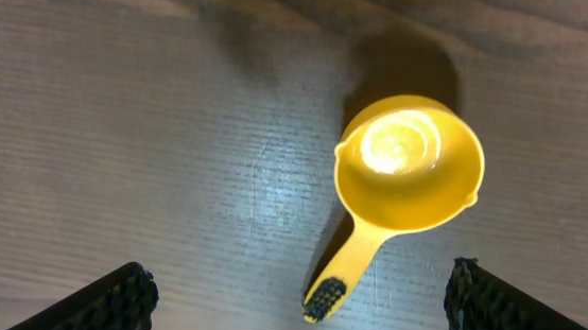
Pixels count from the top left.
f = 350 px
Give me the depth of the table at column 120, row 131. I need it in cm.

18.7 cm

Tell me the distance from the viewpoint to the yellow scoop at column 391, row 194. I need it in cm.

18.0 cm

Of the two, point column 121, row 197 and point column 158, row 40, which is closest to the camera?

Point column 158, row 40

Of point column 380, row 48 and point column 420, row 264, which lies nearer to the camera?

Point column 380, row 48

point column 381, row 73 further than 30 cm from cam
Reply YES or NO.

NO

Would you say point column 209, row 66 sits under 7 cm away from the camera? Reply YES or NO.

NO

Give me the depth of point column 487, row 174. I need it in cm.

18.2 cm

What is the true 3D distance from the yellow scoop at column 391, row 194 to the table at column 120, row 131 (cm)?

14.9 cm

